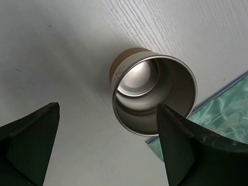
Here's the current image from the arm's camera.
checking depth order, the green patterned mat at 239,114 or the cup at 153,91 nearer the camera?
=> The cup is closer.
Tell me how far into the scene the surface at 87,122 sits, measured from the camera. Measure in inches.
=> It's roughly 10.4 in from the lens.
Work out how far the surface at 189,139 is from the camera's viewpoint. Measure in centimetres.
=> Approximately 8.4 cm.
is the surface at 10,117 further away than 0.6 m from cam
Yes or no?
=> no
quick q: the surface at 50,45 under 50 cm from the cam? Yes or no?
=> yes
